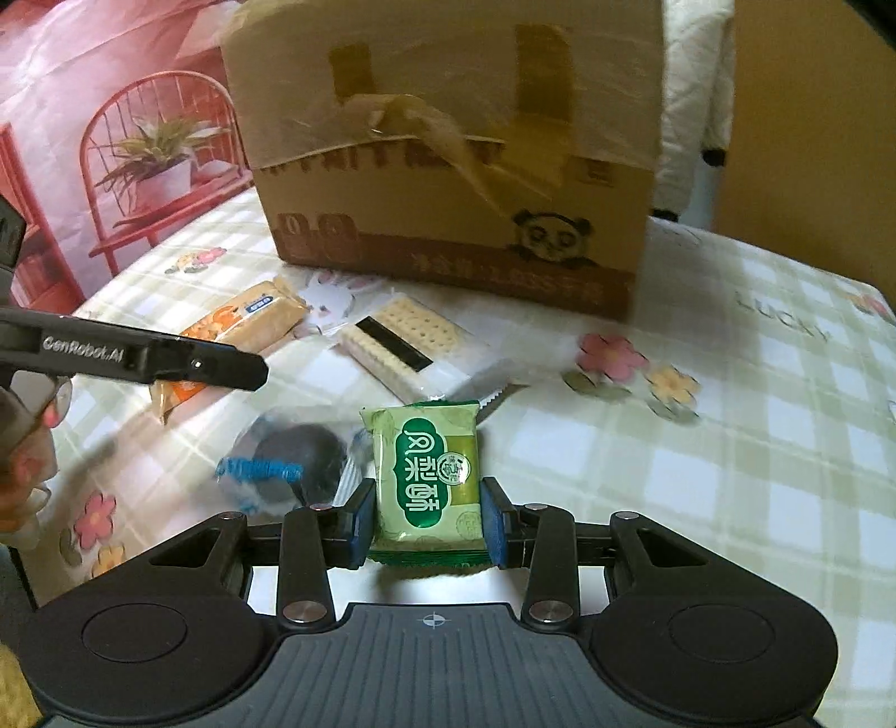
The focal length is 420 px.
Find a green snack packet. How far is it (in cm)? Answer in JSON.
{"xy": [426, 476], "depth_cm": 13.1}
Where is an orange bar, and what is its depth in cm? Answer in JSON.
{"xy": [247, 320], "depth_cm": 24.9}
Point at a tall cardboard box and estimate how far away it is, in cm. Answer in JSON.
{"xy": [448, 168], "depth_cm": 22.0}
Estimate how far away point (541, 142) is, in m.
0.18
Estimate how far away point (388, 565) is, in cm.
15.4
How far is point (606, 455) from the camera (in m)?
0.18
